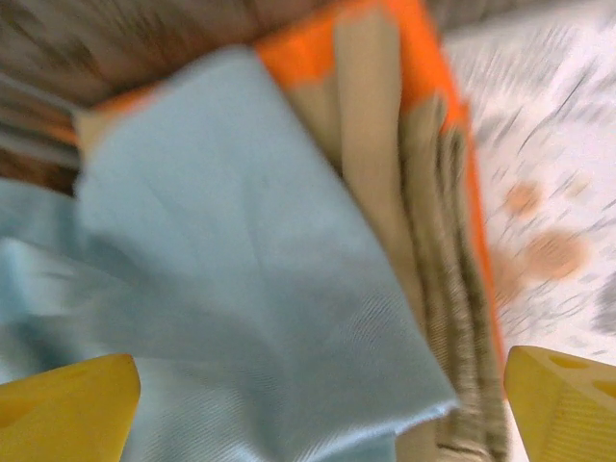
**For the orange cloth at (x=423, y=58) to end up horizontally centred in the image, which way sideways does it need to move?**
Left.

**Should the gripper move down or up in the image if it needs to back off from the orange cloth at (x=423, y=58)?**
Down.

**Would the tan trousers at (x=433, y=231) come within reach after the fingertips travel 6 cm straight toward it?**
No.

